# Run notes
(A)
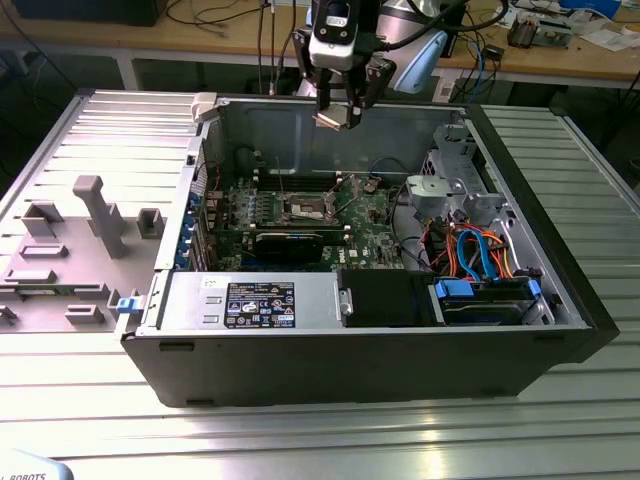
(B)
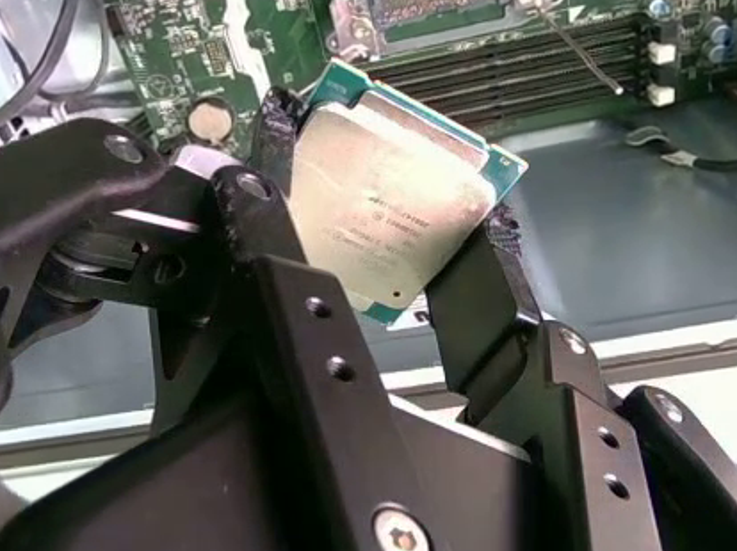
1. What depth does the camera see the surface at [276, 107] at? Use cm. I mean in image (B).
14.1 centimeters
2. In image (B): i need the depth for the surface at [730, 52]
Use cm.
31.3 centimeters
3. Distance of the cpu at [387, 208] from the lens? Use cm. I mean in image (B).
14.6 centimeters
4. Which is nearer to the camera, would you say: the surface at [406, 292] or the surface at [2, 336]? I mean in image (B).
The surface at [2, 336]
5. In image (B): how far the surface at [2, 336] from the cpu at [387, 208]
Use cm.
9.0 centimeters
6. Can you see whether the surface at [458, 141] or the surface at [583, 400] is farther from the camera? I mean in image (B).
The surface at [458, 141]
